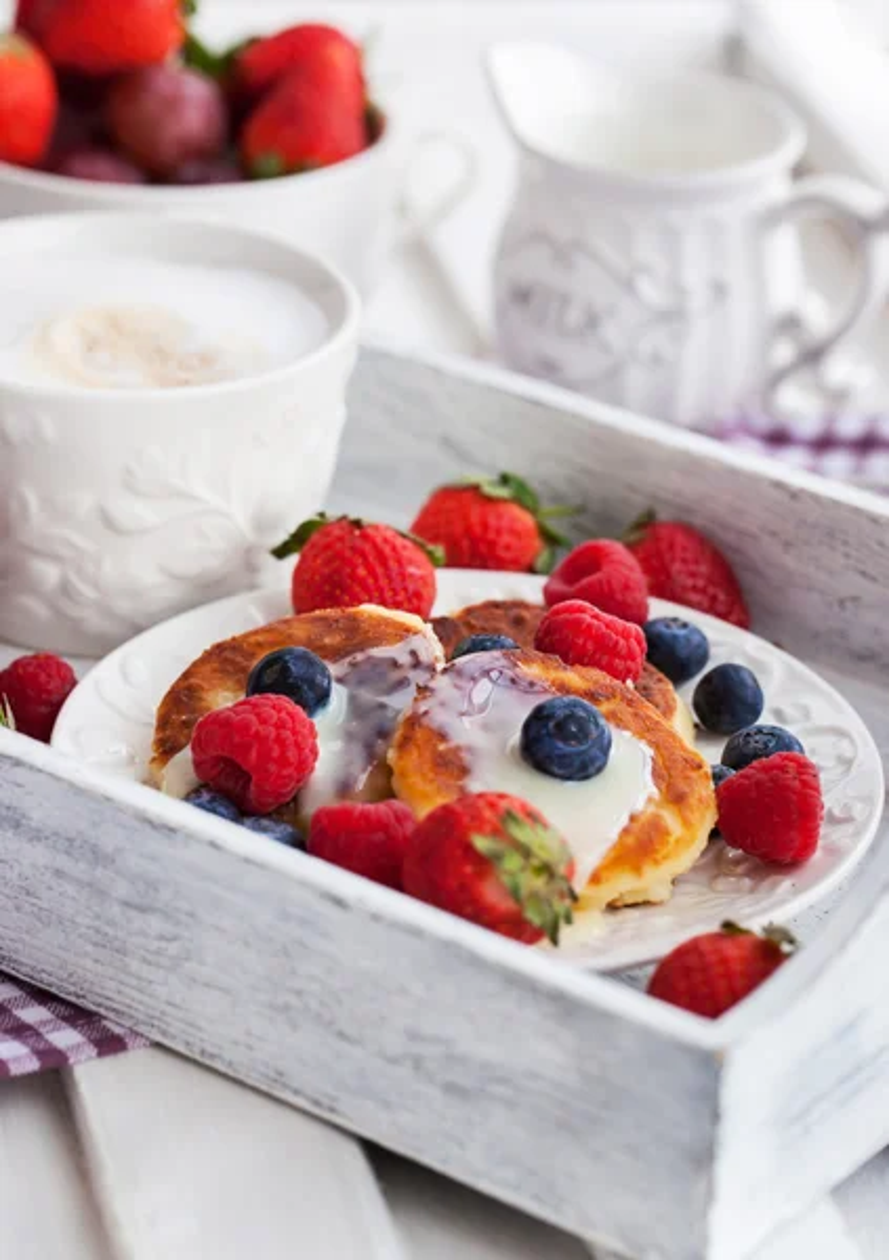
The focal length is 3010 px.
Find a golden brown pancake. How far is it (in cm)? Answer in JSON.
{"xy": [621, 706], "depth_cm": 57.4}
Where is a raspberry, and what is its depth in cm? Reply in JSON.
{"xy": [255, 752], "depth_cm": 54.6}
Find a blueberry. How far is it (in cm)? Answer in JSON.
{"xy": [566, 738], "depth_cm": 54.3}
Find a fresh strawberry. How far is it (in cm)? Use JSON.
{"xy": [492, 866], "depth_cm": 51.2}
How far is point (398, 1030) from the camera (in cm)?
51.3
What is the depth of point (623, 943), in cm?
54.0
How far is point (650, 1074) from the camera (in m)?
0.486
